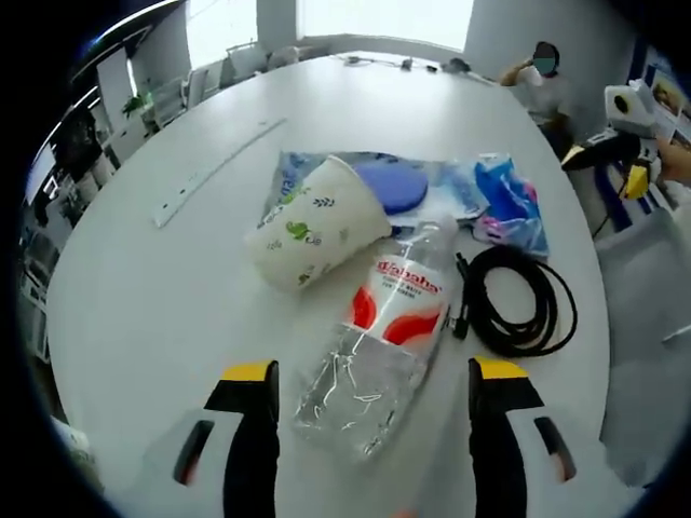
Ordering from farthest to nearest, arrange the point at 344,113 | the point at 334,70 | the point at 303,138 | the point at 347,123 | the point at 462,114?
the point at 334,70
the point at 462,114
the point at 344,113
the point at 347,123
the point at 303,138

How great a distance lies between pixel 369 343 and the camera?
102mm

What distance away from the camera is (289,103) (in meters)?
0.397

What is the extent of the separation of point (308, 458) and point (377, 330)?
106mm

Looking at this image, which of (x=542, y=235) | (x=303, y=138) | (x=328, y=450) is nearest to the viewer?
(x=328, y=450)

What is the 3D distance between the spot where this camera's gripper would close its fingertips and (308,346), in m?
0.048

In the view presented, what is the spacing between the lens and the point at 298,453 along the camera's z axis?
10.9 cm

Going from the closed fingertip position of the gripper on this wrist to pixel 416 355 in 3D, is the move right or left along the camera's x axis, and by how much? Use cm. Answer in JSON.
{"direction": "right", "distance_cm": 2.5}

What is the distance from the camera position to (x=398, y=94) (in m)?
0.448

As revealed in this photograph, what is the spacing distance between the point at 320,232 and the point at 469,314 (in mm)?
118

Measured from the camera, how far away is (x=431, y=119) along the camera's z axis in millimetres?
367

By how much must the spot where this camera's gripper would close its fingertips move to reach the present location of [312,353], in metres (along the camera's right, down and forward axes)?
(-0.036, 0.010, 0.023)

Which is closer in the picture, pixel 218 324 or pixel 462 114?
pixel 218 324

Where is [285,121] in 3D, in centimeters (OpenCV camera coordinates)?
(-15.2, -26.4, 33.7)

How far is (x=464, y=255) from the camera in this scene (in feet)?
0.649

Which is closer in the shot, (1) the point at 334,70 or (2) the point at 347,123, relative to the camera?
(2) the point at 347,123

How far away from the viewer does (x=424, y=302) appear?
113mm

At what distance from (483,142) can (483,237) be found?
0.842ft

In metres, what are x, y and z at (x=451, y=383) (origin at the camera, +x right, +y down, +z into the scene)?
(0.059, 0.083, 0.140)

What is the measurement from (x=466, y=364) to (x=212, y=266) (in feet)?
0.764

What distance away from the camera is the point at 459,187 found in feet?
0.731

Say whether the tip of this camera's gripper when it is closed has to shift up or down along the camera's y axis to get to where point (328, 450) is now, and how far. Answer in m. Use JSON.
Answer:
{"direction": "down", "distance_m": 0.070}

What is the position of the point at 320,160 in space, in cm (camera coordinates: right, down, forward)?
(-5.6, -12.1, 23.8)

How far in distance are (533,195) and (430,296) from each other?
0.840ft

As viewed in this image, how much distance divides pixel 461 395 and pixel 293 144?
1.177ft

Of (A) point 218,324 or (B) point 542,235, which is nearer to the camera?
(A) point 218,324

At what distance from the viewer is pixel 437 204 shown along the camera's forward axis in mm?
218
